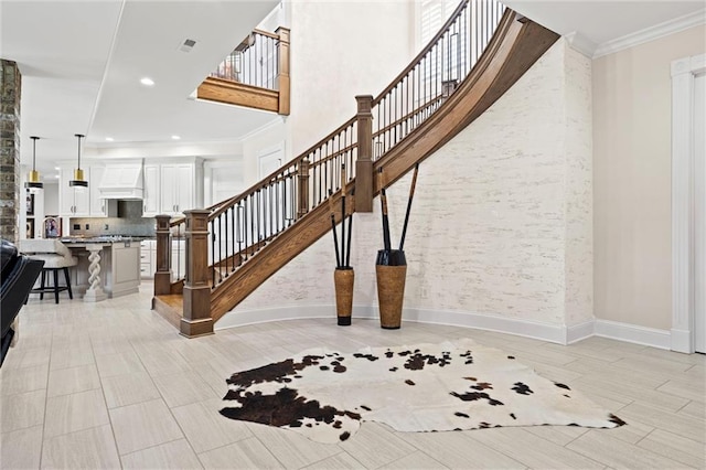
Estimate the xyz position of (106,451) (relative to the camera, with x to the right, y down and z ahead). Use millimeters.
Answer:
(-1107, 973, 1823)

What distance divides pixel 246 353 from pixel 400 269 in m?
1.70

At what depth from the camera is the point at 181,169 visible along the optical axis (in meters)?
8.57

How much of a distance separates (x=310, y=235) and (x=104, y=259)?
373 centimetres

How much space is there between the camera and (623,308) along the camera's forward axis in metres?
3.69

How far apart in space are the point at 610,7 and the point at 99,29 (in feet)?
13.7

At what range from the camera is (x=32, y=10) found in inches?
123

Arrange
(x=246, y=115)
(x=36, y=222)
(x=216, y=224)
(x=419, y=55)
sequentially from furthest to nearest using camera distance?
(x=36, y=222) → (x=216, y=224) → (x=246, y=115) → (x=419, y=55)

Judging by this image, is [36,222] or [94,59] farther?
[36,222]

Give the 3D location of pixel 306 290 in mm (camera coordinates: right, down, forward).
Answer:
(-538, 639, 4660)

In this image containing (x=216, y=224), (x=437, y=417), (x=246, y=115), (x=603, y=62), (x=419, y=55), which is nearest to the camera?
(x=437, y=417)

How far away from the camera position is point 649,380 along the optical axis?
269 cm

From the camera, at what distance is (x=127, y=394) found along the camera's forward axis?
2480mm

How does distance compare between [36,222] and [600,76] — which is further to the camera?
[36,222]

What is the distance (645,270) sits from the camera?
3.55 meters

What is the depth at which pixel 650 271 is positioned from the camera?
3.53m

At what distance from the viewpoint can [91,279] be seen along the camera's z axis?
5.94 meters

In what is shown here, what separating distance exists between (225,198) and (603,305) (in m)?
7.31

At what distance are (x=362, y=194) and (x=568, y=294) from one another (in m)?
2.30

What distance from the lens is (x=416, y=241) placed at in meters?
4.52

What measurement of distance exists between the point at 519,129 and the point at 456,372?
95.5 inches

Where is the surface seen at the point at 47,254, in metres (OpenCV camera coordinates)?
(-4.24, 0.27, 5.65)
